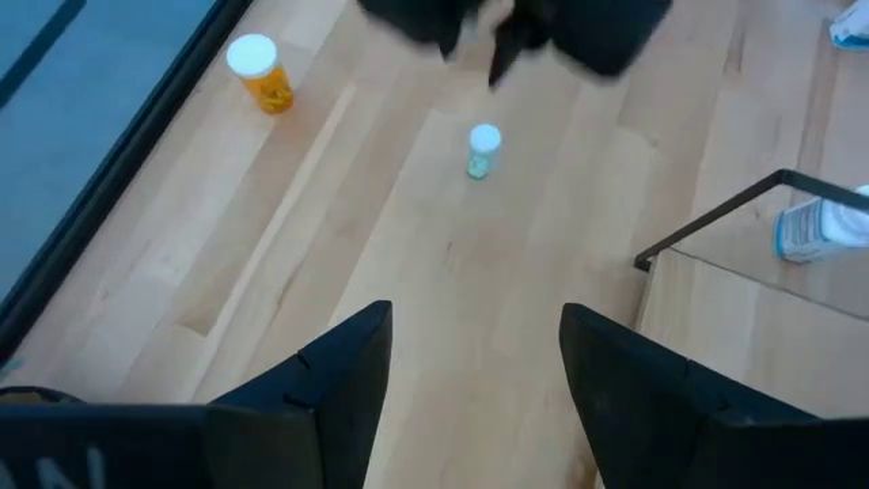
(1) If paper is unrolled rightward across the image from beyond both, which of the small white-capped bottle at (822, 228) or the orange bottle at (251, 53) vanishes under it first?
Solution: The orange bottle
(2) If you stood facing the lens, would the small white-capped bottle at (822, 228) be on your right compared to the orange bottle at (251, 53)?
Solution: No
